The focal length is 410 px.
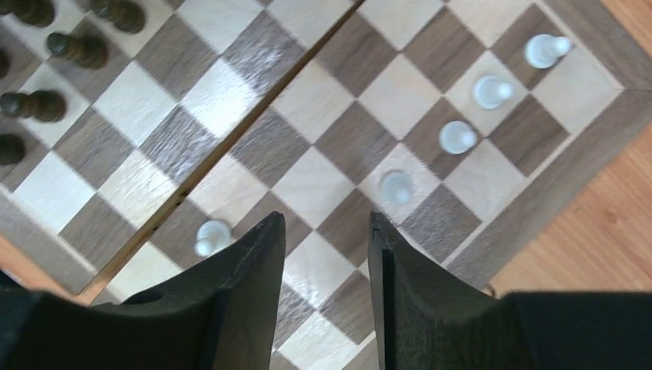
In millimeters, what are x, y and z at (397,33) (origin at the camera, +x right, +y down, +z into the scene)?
(34, -72, 191)

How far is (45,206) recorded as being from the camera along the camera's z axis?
0.211 metres

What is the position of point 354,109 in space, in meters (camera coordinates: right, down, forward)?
(0.014, -0.036, 0.198)

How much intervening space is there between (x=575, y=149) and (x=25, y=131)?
0.889 feet

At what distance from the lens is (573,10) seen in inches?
7.36

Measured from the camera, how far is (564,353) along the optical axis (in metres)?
0.030

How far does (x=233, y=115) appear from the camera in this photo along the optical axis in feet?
0.657

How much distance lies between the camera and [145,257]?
0.699ft

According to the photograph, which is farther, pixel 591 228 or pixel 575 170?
pixel 591 228

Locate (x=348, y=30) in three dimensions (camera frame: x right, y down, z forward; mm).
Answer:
(11, -73, 192)

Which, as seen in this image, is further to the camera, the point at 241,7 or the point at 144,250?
the point at 144,250

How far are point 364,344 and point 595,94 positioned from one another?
17.1 centimetres

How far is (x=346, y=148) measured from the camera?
20.1cm

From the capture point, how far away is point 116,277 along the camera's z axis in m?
0.215

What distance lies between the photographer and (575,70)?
0.630ft

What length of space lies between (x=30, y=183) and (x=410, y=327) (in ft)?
0.712

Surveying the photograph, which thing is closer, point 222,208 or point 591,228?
point 222,208

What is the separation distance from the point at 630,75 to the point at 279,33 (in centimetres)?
17.1

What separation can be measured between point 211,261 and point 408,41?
14.3cm

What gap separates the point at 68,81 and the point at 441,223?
19.5cm

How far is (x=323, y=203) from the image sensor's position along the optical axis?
206 millimetres
